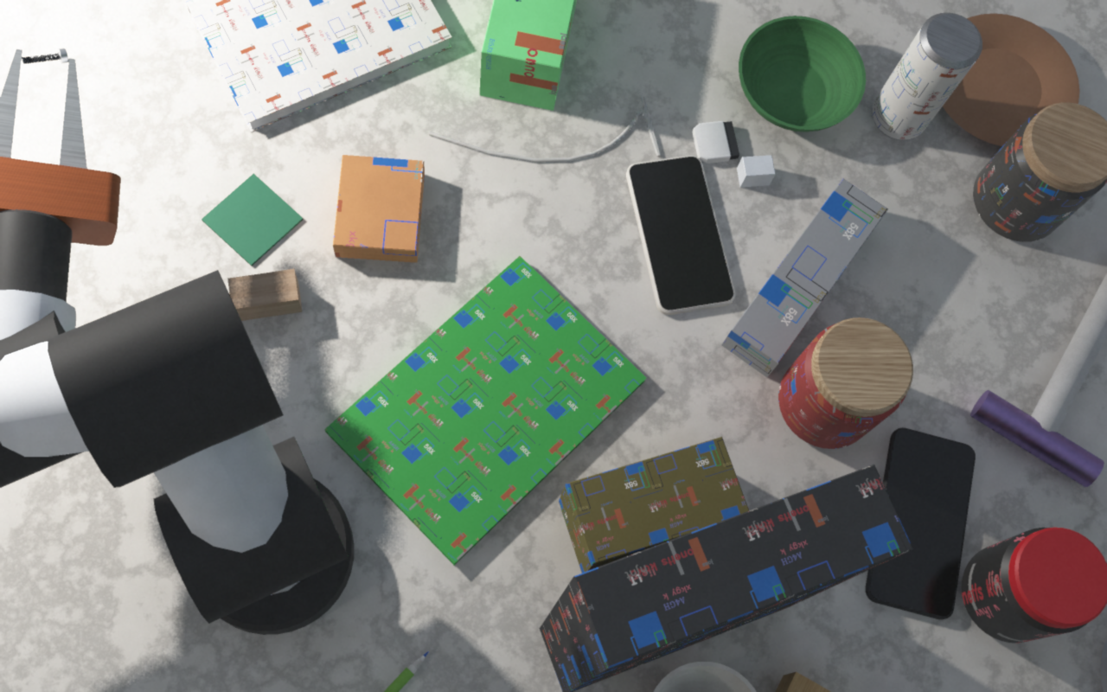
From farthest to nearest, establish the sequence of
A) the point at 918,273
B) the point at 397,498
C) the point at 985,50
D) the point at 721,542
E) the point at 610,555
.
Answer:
1. the point at 985,50
2. the point at 918,273
3. the point at 397,498
4. the point at 610,555
5. the point at 721,542

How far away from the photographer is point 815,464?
41.48 inches

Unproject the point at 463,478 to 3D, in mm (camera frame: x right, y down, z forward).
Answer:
(-72, 107, 1016)

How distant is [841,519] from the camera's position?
0.740 m

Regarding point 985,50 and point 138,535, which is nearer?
point 138,535

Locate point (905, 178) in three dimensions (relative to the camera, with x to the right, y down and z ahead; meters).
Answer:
(0.320, -0.152, 1.146)

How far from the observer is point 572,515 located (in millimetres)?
974

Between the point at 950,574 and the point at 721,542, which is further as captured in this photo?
the point at 950,574

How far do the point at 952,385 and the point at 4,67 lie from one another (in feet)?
2.869

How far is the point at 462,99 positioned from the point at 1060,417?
0.587 meters

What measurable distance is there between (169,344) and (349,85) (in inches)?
18.90

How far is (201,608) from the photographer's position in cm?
84.3

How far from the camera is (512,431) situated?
40.60 inches

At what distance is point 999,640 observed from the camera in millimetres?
1019

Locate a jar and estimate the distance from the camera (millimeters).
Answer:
[1035, 585], 930 millimeters

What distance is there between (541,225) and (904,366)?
0.333 meters

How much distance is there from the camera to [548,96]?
1.116 m

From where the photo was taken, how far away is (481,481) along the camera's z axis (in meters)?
1.016

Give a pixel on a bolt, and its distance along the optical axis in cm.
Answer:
[47, 57], 93.2 cm
